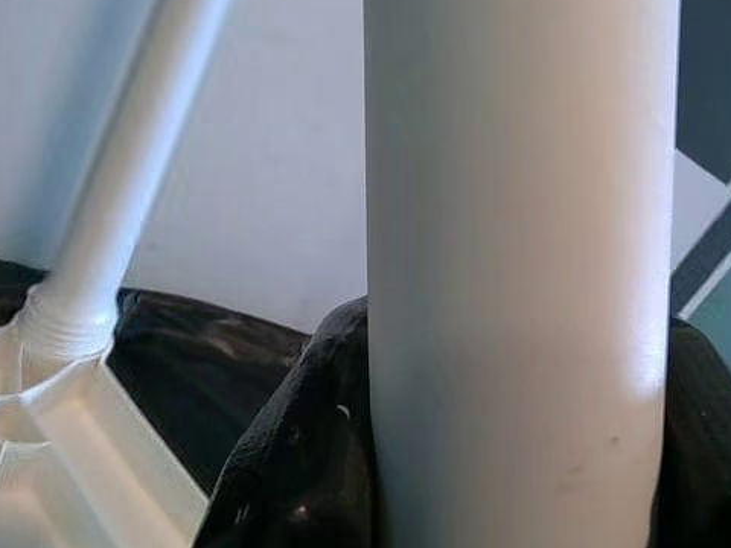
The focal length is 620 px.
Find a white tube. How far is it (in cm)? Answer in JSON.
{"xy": [521, 43], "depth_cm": 5.7}
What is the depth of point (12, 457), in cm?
30.9
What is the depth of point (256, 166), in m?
0.542
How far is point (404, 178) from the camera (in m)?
0.061
